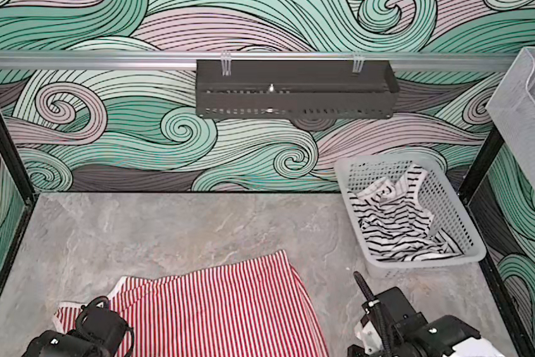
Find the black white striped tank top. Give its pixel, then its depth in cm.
(396, 225), 113.3 cm
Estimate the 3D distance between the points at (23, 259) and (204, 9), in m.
0.69
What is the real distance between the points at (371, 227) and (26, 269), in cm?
82.8
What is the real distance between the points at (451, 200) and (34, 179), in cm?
106.4
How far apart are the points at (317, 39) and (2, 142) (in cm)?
76.8
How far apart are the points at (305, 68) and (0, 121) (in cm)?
71.0
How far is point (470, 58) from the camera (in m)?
0.97
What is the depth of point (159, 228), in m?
1.17
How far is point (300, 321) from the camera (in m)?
0.99
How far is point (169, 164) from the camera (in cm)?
121.0
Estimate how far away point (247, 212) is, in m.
1.20
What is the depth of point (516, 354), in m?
0.95
